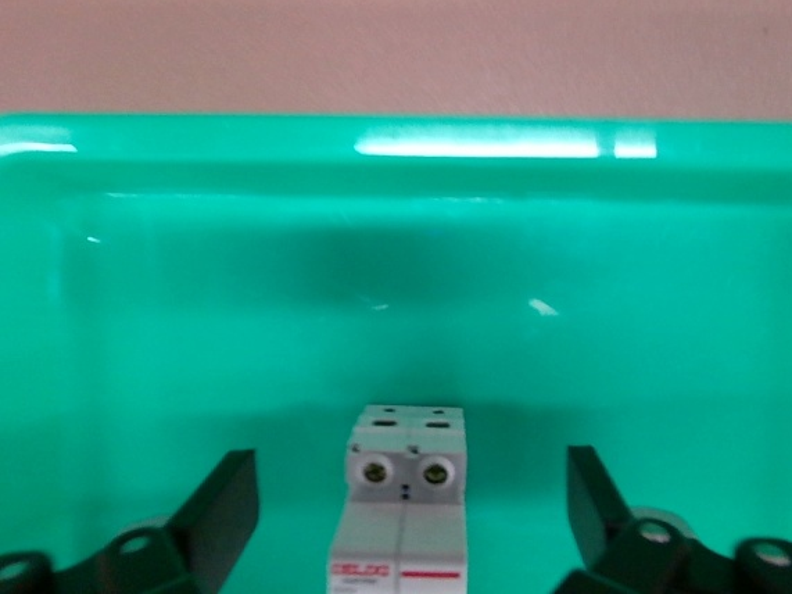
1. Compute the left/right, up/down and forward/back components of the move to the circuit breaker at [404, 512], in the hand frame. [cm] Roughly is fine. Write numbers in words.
Left zero centimetres, then down one centimetre, then back one centimetre.
